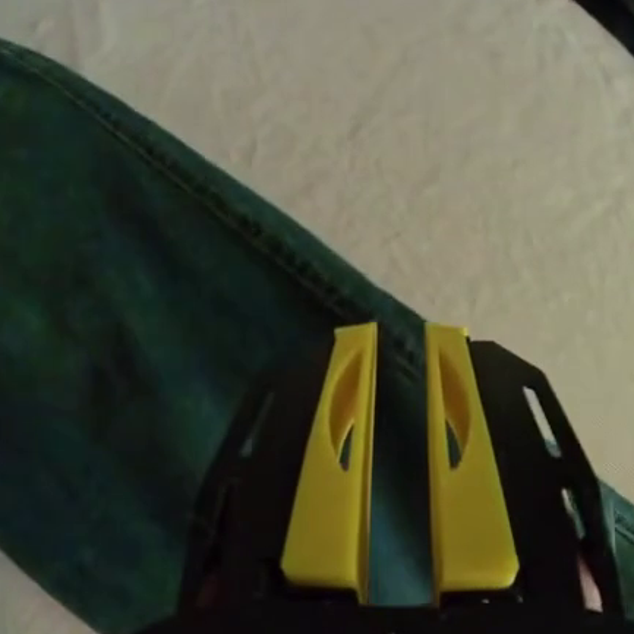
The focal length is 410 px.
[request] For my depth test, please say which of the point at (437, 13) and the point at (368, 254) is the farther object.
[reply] The point at (437, 13)
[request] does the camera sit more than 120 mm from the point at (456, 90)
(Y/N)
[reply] Y
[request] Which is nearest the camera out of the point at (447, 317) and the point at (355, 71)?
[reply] The point at (447, 317)
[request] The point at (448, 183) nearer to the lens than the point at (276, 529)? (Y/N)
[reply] N
